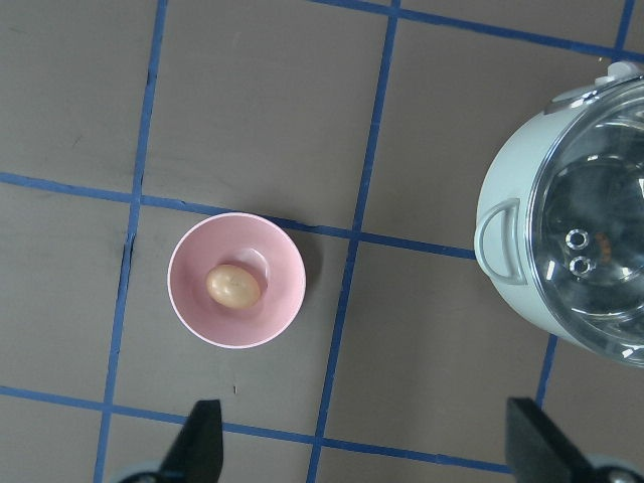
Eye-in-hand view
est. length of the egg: 6 cm
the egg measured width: 4 cm
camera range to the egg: 48 cm
